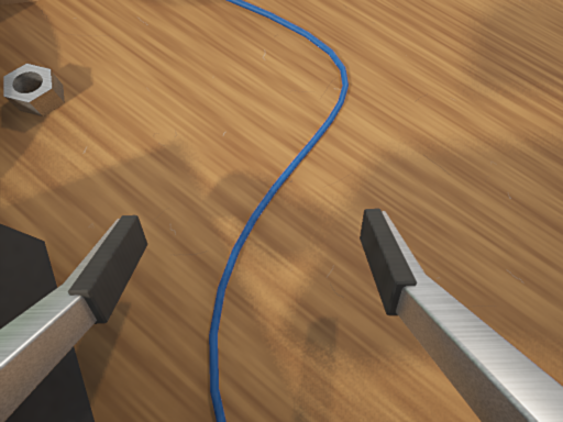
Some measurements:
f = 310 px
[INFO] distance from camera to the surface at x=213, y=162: 14.2 cm.
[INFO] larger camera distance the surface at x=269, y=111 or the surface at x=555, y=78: The surface at x=555, y=78.
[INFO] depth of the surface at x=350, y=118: 15.6 cm.
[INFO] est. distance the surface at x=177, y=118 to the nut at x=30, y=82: 6.9 cm.
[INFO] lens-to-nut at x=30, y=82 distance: 14.3 cm.
